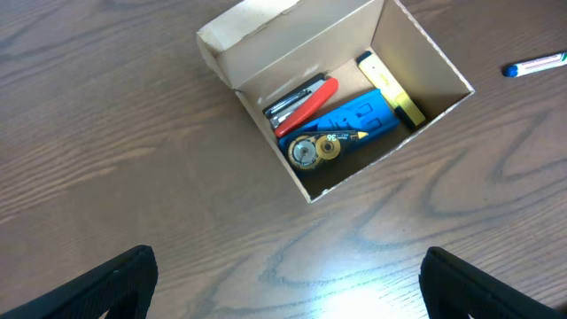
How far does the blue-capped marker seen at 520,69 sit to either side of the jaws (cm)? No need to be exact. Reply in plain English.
Should be 29 centimeters to the right.
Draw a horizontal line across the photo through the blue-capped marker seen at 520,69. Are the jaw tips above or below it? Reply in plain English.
The jaw tips appear below the blue-capped marker seen at 520,69 in the photo.
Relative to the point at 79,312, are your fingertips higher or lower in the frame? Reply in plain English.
The fingertips are higher in the frame.
